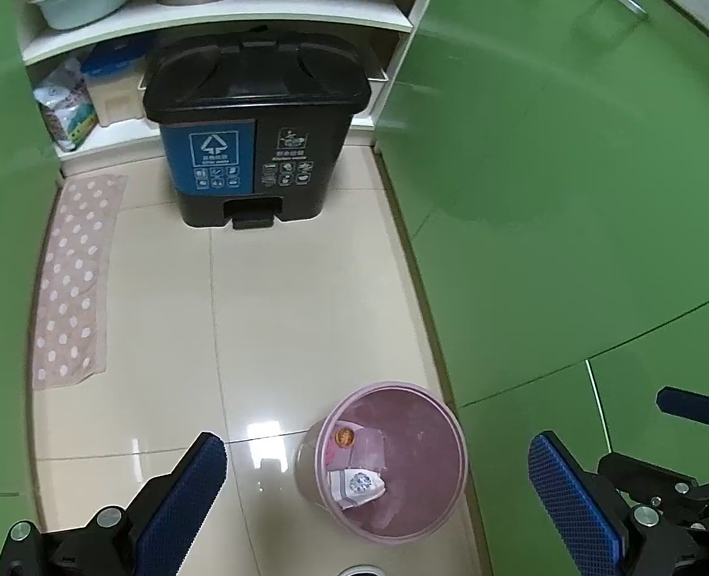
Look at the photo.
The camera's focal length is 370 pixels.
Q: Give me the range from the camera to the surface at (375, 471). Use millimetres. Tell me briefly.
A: The z-distance from the camera to the surface at (375, 471) is 582 mm.
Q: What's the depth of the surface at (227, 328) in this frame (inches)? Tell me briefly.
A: The z-distance from the camera to the surface at (227, 328) is 29.3 in.
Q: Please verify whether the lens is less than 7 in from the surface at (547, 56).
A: No.
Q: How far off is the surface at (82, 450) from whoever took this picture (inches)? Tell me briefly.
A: The surface at (82, 450) appears at a camera distance of 21.7 in.
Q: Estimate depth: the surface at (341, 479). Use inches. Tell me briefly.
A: From where the picture was taken, the surface at (341, 479) is about 21.8 in away.
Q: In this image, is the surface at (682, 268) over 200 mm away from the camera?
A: Yes.
